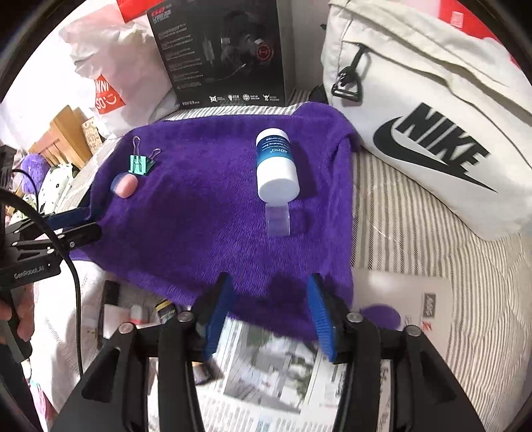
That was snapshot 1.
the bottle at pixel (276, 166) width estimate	1.4 in
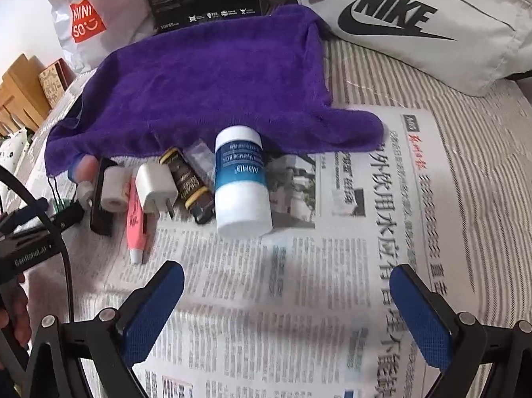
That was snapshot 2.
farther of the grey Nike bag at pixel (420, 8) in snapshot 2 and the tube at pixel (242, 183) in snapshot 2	The grey Nike bag
